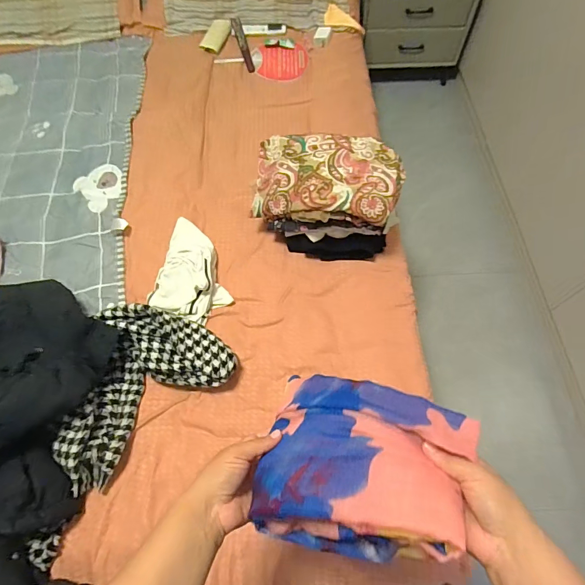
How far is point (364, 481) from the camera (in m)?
0.368
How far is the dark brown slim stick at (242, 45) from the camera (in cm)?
136.0
